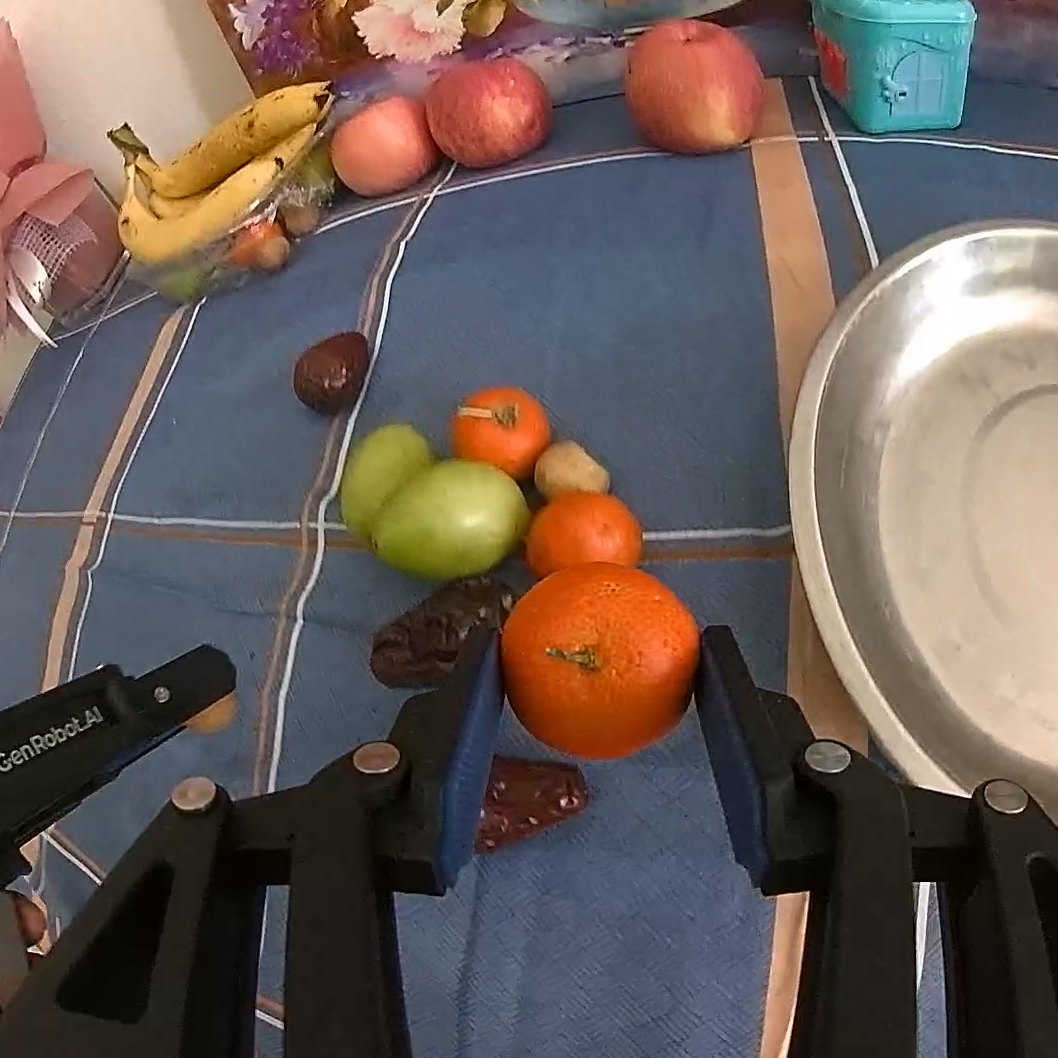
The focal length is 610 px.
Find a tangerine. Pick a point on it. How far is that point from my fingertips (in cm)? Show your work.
Where the fingertips would meet: at (598, 653), depth ~ 12.9 cm
Tangerine: at (598, 644), depth ~ 10.6 cm
Forward = object depth - fingertip depth = 10.6 - 12.9 = -2.3 cm
Right of the fingertips ~ 0.0 cm
Down from the fingertips ~ -0.8 cm
Total distance = sqrt(forward**2 + right**2 + down**2) = sqrt((-2.3)**2 + 0.0**2 + (-0.8)**2) = 2.4 cm
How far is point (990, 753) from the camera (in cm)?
13.6
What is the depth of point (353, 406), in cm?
27.0
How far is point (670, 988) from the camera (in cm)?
13.3
